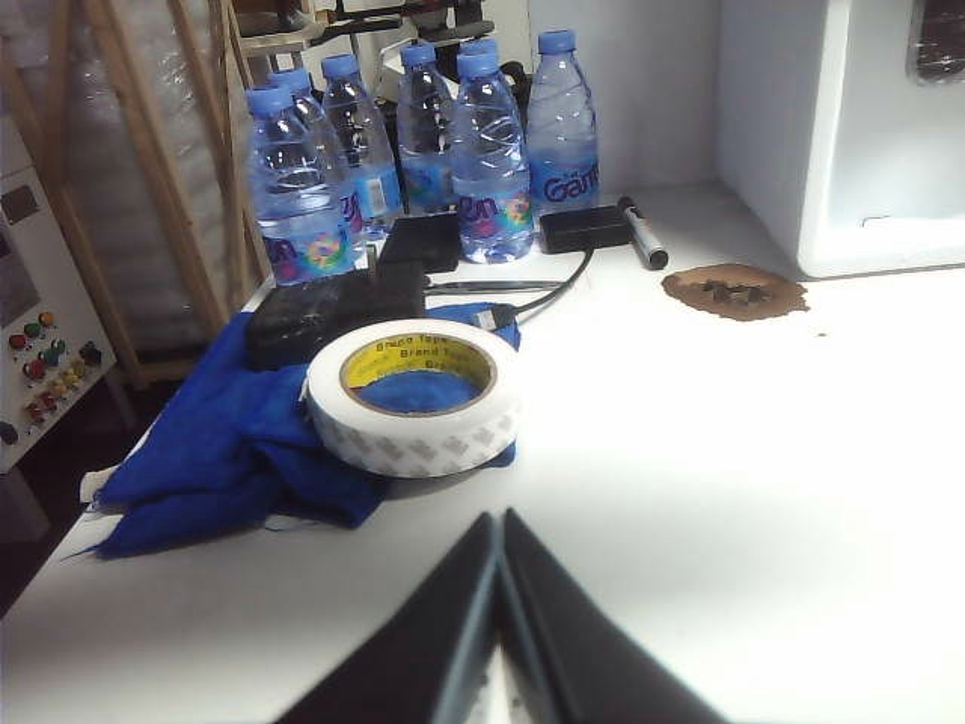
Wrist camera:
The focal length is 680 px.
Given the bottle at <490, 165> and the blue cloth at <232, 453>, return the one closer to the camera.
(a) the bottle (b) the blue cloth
(b)

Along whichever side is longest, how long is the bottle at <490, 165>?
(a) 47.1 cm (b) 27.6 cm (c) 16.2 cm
(c)

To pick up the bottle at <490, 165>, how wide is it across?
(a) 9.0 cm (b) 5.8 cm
(b)

